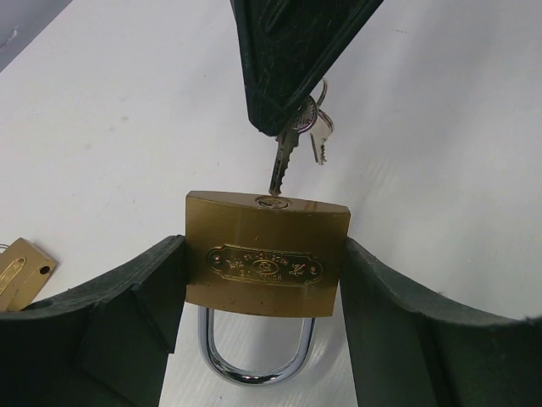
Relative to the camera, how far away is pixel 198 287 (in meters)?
0.14

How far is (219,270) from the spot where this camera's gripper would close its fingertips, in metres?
0.02

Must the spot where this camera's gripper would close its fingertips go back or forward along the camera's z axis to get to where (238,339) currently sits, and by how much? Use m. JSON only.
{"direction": "forward", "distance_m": 0.065}

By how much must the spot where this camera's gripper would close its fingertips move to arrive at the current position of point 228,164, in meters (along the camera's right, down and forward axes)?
(-0.035, -0.052, 0.132)

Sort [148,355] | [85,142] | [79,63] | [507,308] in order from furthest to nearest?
[79,63]
[85,142]
[507,308]
[148,355]

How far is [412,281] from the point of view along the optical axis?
95 mm

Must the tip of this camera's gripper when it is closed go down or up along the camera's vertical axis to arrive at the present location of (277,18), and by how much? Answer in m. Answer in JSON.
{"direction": "up", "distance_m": 0.080}

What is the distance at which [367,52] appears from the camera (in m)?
0.30

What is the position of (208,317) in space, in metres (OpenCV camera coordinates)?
(-0.034, 0.057, 0.169)

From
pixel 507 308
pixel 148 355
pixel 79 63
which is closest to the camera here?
pixel 148 355

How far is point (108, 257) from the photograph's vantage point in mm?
269

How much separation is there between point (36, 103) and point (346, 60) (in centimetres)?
36.5

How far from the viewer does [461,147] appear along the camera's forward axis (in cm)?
23.7

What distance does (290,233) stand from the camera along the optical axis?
0.13 metres

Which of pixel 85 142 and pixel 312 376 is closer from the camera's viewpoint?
pixel 312 376

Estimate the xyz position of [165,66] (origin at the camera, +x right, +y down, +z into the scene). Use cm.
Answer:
(-12.1, -15.6, 36.6)

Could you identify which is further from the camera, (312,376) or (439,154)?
(439,154)

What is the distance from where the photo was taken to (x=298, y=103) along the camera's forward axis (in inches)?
4.81

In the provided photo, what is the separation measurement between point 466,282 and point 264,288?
0.13 metres

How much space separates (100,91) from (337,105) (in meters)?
0.27

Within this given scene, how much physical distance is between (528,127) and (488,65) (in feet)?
0.22

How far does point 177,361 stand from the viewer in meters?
0.22

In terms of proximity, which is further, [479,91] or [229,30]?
[229,30]

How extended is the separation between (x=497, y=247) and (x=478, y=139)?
82 millimetres

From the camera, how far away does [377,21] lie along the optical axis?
316mm

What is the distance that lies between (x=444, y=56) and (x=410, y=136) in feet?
0.29

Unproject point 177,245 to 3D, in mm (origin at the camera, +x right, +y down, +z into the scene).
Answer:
(-38, 15, 129)
